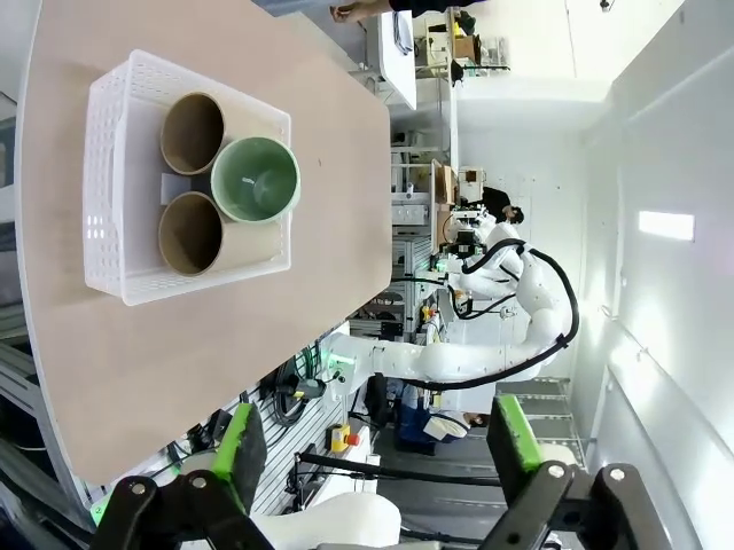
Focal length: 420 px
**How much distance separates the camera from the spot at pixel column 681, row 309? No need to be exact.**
6 feet

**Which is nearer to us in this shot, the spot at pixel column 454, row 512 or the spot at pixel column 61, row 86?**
the spot at pixel column 61, row 86

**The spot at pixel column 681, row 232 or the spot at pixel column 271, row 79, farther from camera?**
the spot at pixel column 681, row 232

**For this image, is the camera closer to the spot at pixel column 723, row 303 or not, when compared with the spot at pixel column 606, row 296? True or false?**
true

